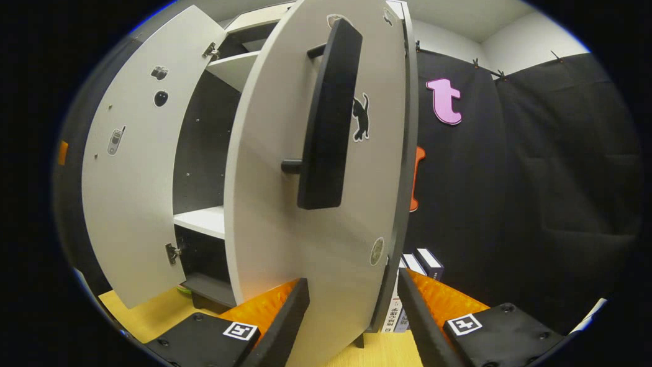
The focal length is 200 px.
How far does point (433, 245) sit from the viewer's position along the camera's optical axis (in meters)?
0.72

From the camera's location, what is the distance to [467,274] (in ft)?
2.23

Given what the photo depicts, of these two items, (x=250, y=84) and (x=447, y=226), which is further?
(x=447, y=226)

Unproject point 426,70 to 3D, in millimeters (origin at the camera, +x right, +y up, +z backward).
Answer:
(481, 655, -741)

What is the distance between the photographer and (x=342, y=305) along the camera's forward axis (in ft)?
0.64

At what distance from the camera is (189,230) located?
431 mm

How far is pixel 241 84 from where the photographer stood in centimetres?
53.4

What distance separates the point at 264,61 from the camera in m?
0.10

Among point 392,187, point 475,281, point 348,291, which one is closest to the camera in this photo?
point 348,291

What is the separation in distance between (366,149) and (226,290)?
530 millimetres

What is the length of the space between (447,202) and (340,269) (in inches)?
28.52

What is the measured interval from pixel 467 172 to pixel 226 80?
3.311 ft

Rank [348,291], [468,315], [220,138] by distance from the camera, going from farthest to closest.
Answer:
1. [220,138]
2. [348,291]
3. [468,315]

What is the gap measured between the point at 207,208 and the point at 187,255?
0.602 feet

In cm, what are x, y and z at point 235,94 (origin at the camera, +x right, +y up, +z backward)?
(-33.0, 35.7, -58.4)

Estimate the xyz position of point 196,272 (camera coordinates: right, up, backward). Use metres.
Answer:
(-0.397, -0.291, -0.438)

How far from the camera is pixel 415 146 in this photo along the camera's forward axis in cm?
27.0

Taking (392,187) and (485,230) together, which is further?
(485,230)

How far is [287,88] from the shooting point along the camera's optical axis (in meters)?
0.12

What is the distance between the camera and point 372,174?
20.9cm

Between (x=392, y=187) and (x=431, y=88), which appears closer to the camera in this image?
(x=392, y=187)

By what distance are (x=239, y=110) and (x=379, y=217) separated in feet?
0.67

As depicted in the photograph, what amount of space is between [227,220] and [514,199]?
1074mm
